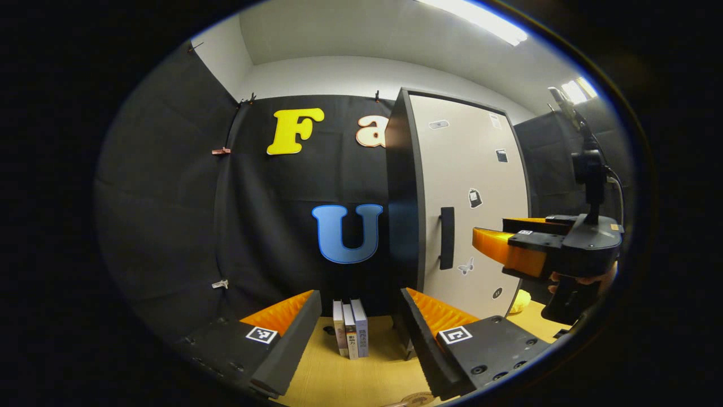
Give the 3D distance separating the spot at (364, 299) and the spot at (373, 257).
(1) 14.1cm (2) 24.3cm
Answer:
2
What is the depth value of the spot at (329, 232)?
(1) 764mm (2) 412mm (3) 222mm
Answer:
1
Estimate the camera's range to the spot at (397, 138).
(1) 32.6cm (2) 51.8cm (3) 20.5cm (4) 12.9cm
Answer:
2
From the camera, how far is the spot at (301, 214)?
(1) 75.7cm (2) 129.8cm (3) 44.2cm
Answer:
1
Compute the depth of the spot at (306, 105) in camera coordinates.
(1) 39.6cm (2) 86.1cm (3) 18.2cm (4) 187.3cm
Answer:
2
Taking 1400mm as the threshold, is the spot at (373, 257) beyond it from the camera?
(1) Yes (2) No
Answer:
2
